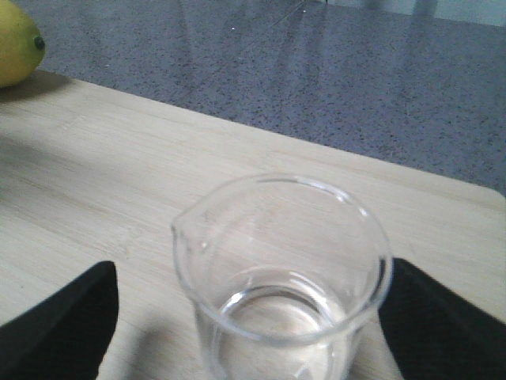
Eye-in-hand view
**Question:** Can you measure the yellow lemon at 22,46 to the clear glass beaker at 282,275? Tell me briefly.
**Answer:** Estimated: 222 mm.

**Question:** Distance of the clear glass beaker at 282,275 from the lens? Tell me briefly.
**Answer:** Roughly 152 mm.

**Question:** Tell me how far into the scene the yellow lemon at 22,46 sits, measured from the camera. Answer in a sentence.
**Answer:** I'd say 248 mm.

